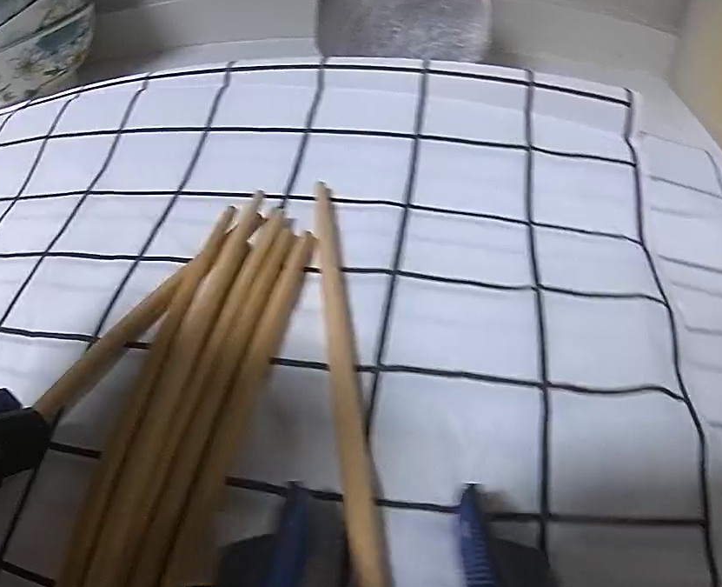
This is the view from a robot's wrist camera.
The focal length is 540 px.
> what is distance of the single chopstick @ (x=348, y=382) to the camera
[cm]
Roughly 14.3cm.
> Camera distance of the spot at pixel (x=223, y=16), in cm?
It's 34.2cm away.
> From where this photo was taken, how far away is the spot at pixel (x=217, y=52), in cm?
Looks like 34.0cm.
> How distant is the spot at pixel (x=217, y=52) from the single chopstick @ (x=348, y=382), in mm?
Looks like 294mm.
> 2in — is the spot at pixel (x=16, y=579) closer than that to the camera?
no
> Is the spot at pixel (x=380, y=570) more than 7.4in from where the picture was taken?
no
